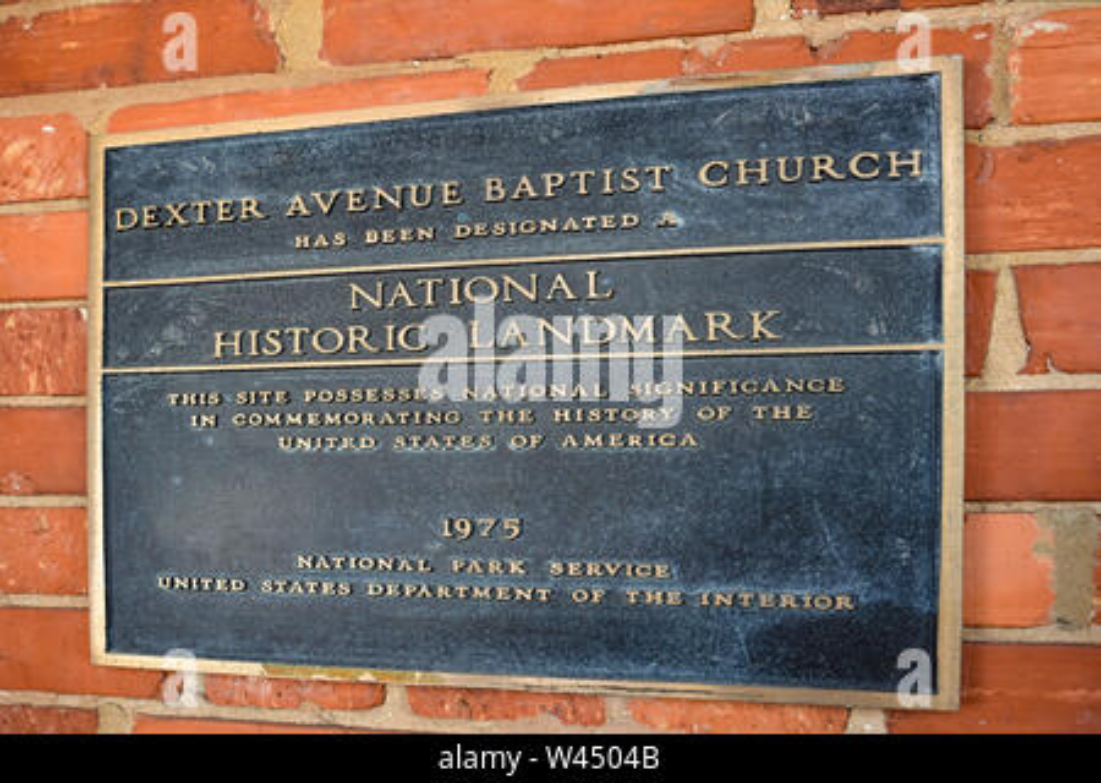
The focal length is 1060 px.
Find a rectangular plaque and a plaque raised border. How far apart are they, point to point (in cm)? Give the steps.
Rectangular plaque: pixel (544, 390), depth ≈ 55.7 cm
Plaque raised border: pixel (595, 94), depth ≈ 55.8 cm
Gap across the image ≈ 15.8 cm
Depth gap = 55.8 − 55.7 = 0.1 cm
Straight-line distance = √(gap across the image² + depth gap²) = √(15.8² + 0.1²) = 15.8 cm
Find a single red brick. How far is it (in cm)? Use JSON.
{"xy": [302, 101], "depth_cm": 60.1}
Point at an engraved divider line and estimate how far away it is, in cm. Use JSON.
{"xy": [527, 260], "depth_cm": 56.4}
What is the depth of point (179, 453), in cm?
59.6
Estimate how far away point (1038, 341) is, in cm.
53.8
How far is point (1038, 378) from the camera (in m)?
0.538
